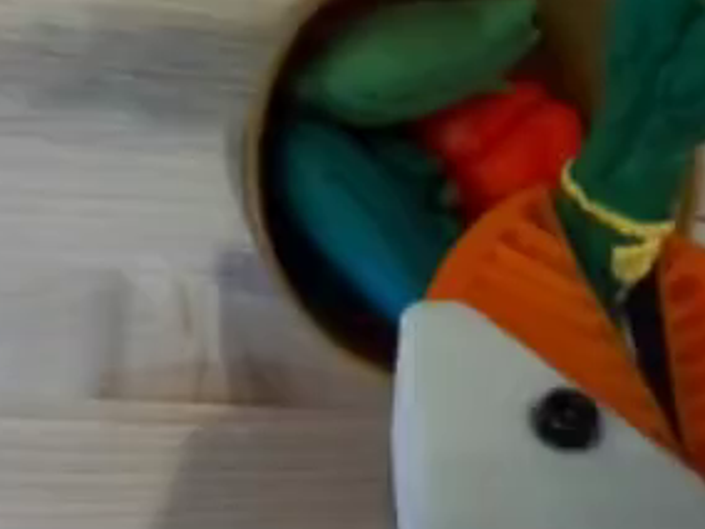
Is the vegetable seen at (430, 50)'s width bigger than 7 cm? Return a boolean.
false
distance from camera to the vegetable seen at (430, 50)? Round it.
27 cm
